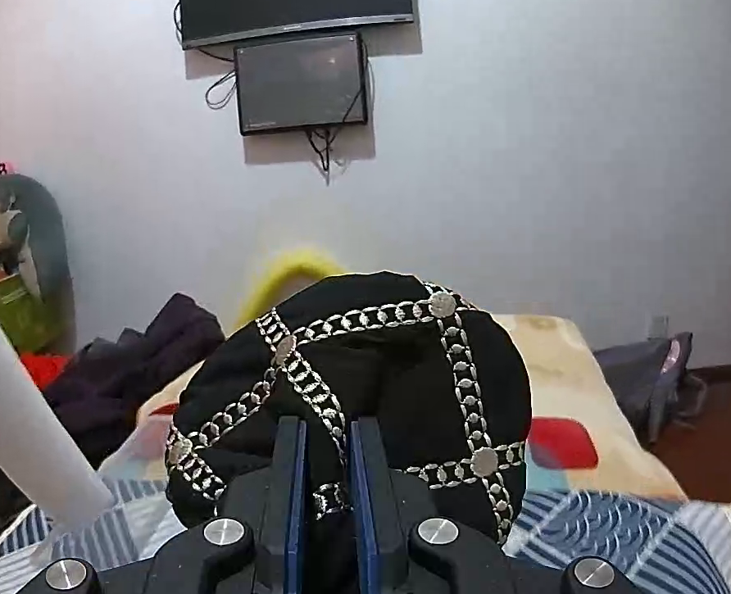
Question: Estimate the distance between the camera and the spot at pixel [169, 75]. Report lengths in metres. Leave out the unit.
Answer: 1.48

Question: what depth is the spot at pixel [219, 133] at
Report lengths in metres. Leave out the unit.
Answer: 1.54

Question: Does the spot at pixel [529, 11] or the spot at pixel [82, 283] sit farther from the camera?
Answer: spot at pixel [82, 283]

Question: please estimate depth for the spot at pixel [89, 183]
Report lengths in metres. Leave out the unit.
Answer: 1.60

Question: Compute the depth of the spot at pixel [725, 85] in camera coordinates. Report lengths in metres. Leave out the unit.
Answer: 1.38

Question: What distance is there between the spot at pixel [57, 209] and the spot at pixel [219, 133], in metres? Leave out the unit.
Answer: 0.67

